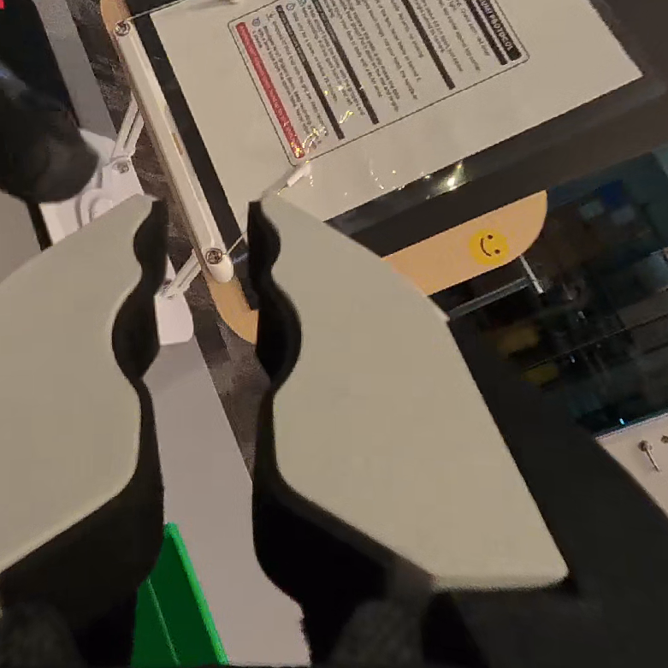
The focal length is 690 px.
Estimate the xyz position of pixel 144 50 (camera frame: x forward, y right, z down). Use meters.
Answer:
(0.481, -0.144, -0.216)

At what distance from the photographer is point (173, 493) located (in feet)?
1.804

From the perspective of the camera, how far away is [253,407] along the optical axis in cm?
225.7

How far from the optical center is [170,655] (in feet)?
1.222

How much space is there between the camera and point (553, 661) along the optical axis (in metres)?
0.066

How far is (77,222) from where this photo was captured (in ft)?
1.839

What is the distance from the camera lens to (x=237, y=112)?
1.584 ft

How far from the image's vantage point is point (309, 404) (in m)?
0.085

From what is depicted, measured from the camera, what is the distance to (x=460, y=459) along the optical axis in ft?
0.267

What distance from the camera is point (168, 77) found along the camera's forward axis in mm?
482

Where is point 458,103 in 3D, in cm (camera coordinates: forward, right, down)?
(48.1, 8.1, -16.3)

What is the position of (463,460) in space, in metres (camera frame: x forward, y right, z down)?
(0.081, 0.013, 0.013)
